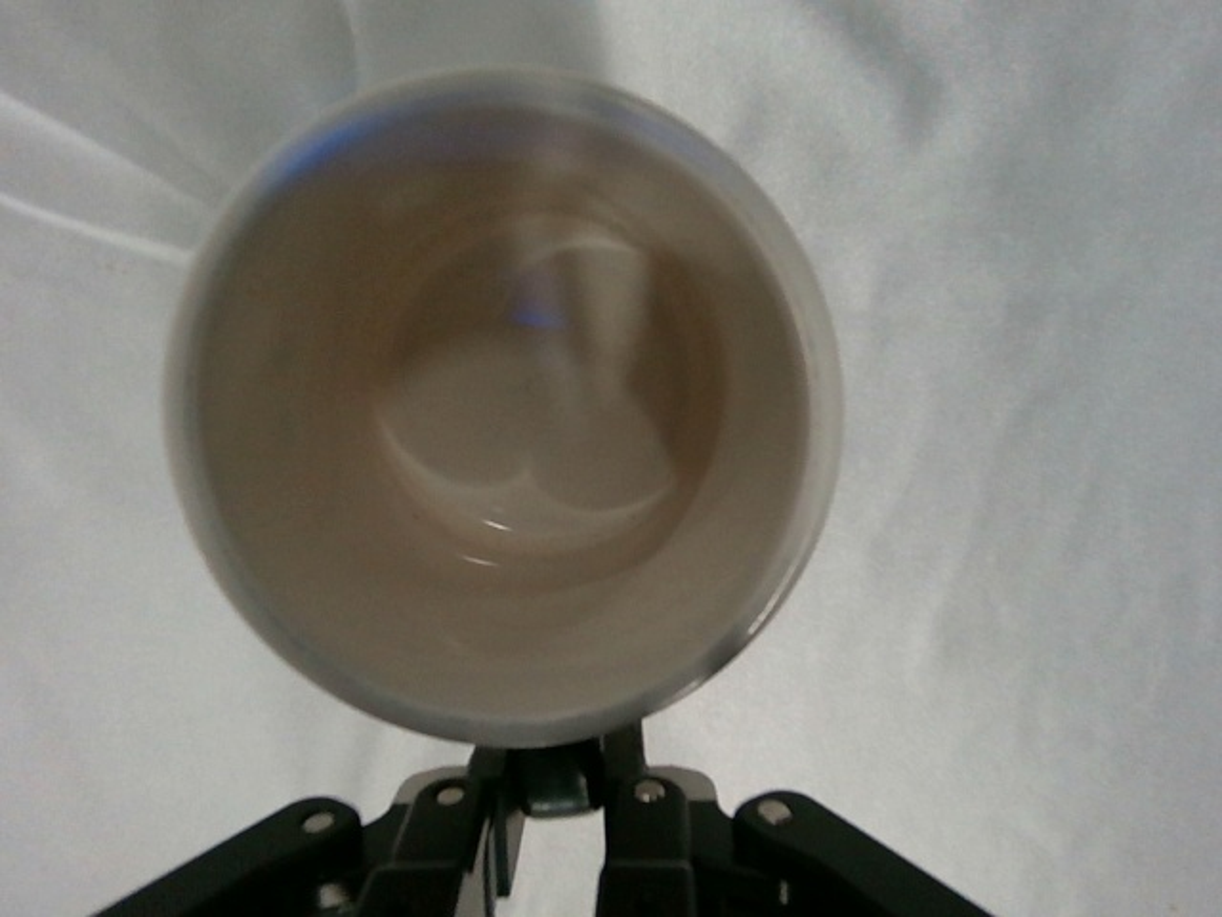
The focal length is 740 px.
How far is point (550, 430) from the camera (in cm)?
18.8
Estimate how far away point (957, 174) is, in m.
0.229
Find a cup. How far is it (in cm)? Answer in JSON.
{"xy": [503, 405], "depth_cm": 18.5}
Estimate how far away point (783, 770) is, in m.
0.278
